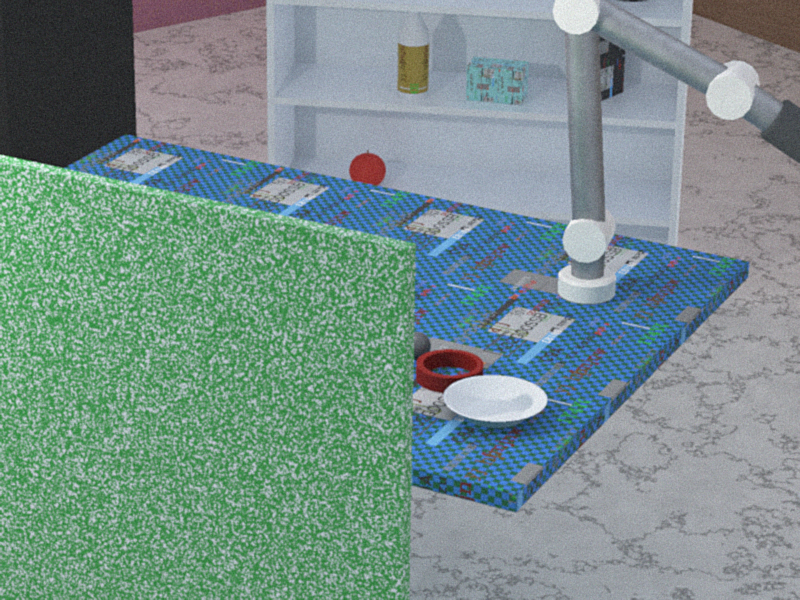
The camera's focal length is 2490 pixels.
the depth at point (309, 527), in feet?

9.6 ft

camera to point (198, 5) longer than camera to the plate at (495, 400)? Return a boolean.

true

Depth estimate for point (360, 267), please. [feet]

9.1 ft

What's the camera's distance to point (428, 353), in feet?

11.6 ft

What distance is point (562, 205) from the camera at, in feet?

17.3 ft

